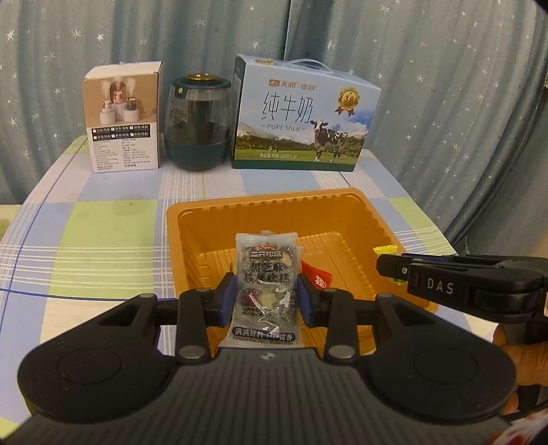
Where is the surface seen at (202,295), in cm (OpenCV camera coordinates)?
(-2.7, 3.2, 9.9)

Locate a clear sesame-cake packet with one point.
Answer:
(264,290)

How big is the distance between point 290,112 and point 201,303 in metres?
0.405

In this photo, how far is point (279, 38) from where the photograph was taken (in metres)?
0.451

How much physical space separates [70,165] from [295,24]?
562mm

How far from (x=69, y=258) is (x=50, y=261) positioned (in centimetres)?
3.1

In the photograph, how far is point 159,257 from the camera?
301 mm

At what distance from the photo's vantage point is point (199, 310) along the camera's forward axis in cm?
8.4

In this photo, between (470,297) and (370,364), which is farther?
(470,297)

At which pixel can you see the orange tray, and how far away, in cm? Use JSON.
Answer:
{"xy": [360, 218], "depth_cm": 34.9}

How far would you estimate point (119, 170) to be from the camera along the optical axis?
1.341ft

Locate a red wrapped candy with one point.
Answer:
(316, 277)

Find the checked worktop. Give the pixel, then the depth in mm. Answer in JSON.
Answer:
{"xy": [102, 233], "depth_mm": 305}

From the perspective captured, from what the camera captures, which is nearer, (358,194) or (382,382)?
(382,382)

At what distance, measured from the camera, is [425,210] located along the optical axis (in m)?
1.053

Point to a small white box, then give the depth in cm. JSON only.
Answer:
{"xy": [124, 118], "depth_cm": 35.3}

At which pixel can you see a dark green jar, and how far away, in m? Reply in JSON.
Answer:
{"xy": [196, 123], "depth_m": 0.385}

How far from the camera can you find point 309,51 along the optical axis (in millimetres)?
545

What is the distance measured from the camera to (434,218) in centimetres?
105.0

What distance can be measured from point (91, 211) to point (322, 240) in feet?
1.162

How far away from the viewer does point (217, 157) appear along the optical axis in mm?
446

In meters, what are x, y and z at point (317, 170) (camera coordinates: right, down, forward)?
(0.104, -0.097, 0.524)

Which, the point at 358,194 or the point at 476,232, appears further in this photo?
the point at 476,232
